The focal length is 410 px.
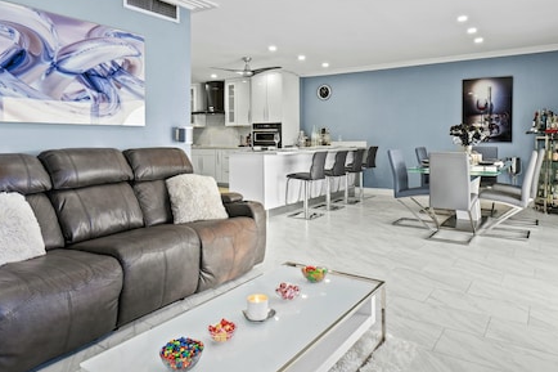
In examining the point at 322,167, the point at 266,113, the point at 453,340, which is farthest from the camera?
the point at 266,113

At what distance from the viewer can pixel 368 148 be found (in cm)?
736

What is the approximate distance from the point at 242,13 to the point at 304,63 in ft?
10.3

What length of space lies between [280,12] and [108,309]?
11.6 feet

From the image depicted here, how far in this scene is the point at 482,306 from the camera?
281 centimetres

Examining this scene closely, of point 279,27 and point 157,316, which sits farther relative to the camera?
point 279,27

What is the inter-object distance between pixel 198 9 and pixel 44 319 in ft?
11.1

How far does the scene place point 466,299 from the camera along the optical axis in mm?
2941

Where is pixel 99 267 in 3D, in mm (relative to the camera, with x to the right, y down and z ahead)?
(-991, 441, 2377)

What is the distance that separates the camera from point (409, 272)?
352cm

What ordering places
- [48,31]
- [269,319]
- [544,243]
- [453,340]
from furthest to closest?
1. [544,243]
2. [48,31]
3. [453,340]
4. [269,319]

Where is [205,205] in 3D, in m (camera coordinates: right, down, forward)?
(-0.60, 0.15, 3.43)

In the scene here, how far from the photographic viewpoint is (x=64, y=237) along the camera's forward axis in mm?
2837

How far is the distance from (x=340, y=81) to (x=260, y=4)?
4406mm

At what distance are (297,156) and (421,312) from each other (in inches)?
166

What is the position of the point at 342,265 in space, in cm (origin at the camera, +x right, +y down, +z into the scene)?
(57, 70, 372)

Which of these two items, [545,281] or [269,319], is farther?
[545,281]

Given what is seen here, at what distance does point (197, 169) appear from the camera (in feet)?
32.2

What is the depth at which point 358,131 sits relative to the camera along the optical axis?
8.31 m

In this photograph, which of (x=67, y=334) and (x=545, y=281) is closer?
(x=67, y=334)

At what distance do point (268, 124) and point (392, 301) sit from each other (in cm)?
605

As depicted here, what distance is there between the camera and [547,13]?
14.6ft

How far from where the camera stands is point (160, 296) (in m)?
2.74
